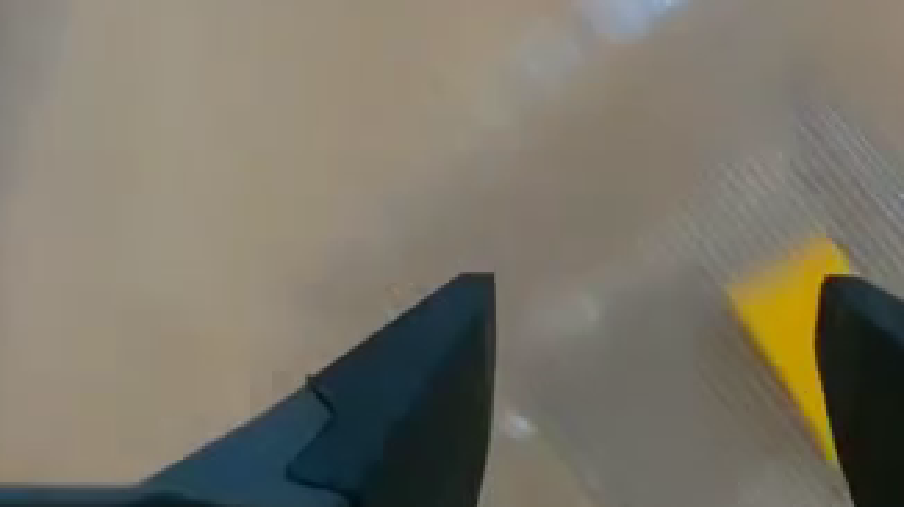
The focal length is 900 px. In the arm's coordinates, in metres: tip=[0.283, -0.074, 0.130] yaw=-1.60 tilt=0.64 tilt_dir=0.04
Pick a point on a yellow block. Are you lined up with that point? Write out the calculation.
Yellow block: pixel (772, 297)
Going straight down, the gripper lands at: (635, 385)
Offset right in the picture: about 0.037 m
Offset up in the picture: about 0.022 m
Picture right, in the arm's axes = (cos(yaw), sin(yaw)) = (cos(-1.60), sin(-1.60)) = (-0.029, -1.000)
Picture up, in the arm's axes = (-sin(yaw), cos(yaw)) = (1.000, -0.029)
Move = offset right * picture right + offset up * picture up = 0.037 * (-0.029, -1.000) + 0.022 * (1.000, -0.029) = (0.021, -0.038) m
Goal = tip + move = (0.283, -0.074) + (0.021, -0.038) = (0.304, -0.112) m
Distance to move = sqrt(0.021^2 + (-0.038)^2) = 0.043 m
Lined up (within 0.02 m)? 0.043 >= 0.02, so no
